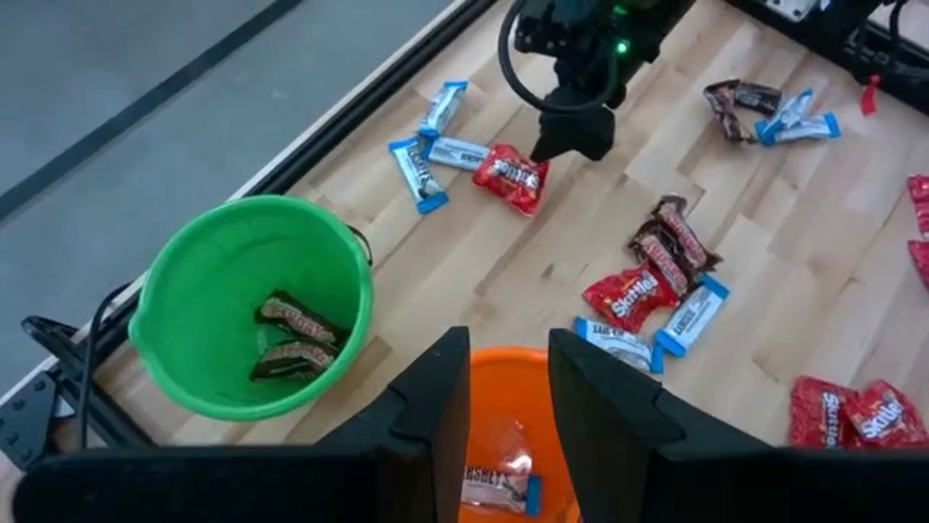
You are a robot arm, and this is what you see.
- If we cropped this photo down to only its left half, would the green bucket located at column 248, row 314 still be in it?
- yes
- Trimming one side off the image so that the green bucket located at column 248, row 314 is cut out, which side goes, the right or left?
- left
